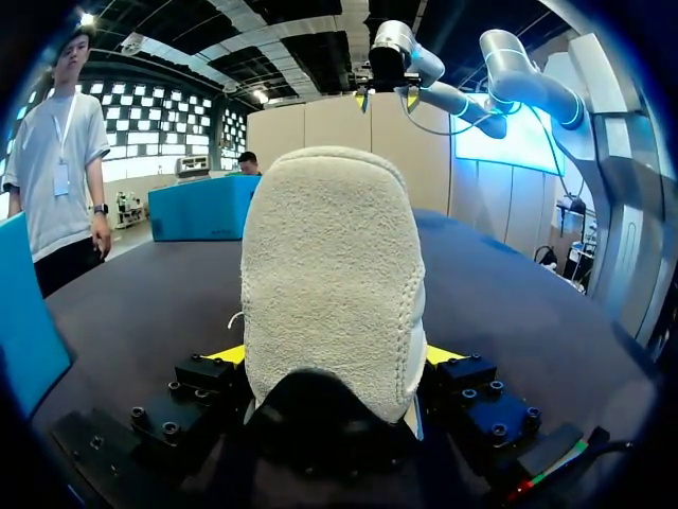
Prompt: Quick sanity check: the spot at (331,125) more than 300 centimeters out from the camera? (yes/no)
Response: No.

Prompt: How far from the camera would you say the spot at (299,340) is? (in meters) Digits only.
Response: 0.072

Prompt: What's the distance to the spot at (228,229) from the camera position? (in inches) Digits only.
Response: 17.5

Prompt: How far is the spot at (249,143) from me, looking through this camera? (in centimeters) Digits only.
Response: 245.6

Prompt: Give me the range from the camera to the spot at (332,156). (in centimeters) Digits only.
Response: 7.5

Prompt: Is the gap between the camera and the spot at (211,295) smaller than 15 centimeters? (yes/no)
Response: No.

